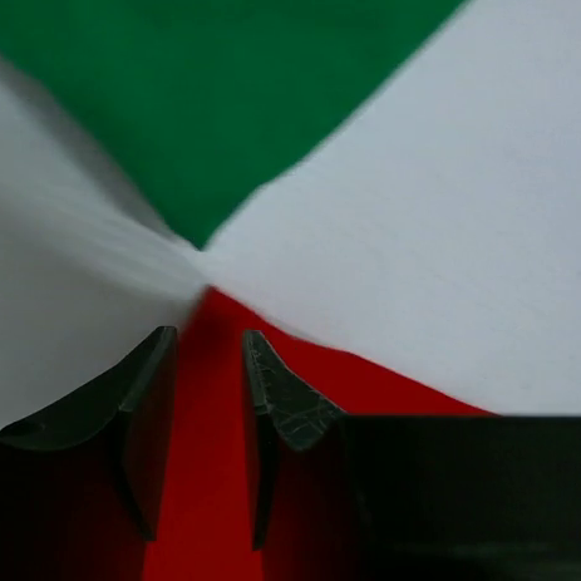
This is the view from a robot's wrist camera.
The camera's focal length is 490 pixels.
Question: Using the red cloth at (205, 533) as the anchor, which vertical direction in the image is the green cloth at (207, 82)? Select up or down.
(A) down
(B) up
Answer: (B)

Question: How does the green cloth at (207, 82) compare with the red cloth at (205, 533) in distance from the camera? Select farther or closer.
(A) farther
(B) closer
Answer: (B)

